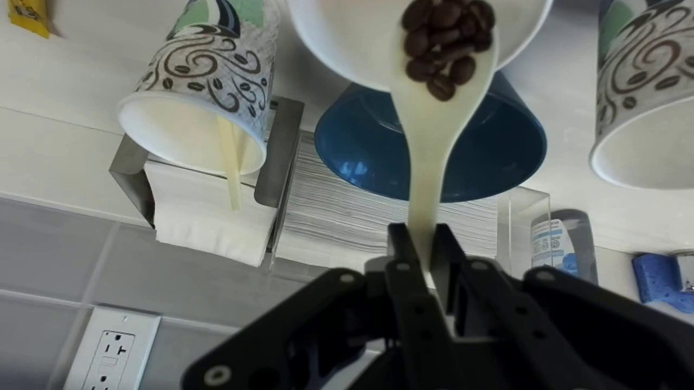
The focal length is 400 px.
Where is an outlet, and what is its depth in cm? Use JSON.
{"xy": [111, 353], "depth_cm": 41.8}
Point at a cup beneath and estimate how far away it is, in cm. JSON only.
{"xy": [363, 150], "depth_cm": 37.3}
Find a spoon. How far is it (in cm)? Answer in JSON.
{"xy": [428, 162], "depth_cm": 15.9}
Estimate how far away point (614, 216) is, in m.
0.515
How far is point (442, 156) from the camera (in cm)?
15.7
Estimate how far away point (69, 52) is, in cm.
36.9
